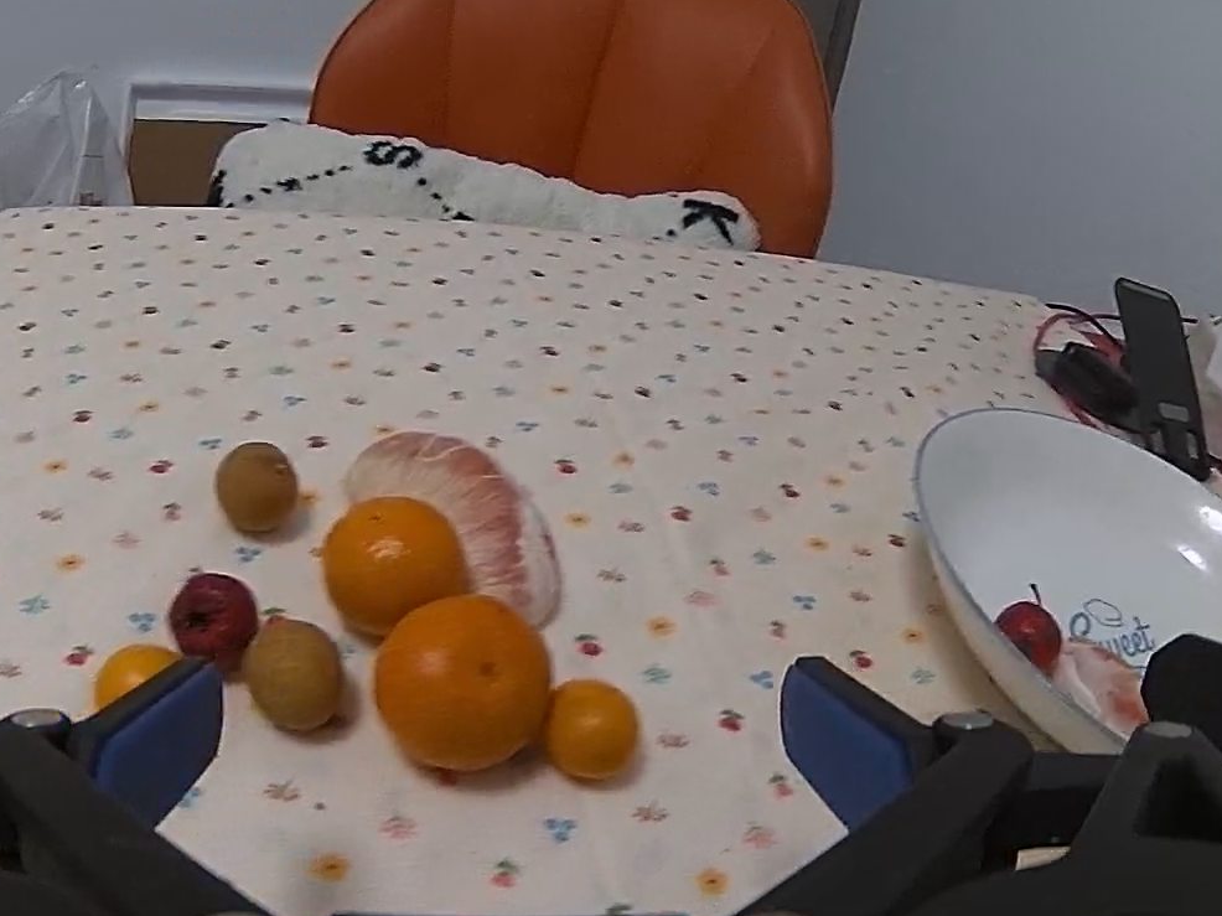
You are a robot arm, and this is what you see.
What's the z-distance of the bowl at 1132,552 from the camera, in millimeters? 323 millimeters.
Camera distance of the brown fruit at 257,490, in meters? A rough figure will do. 0.27 meters.
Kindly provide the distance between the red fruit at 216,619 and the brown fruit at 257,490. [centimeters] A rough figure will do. 6 centimeters.
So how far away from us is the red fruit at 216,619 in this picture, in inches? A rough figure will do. 9 inches.
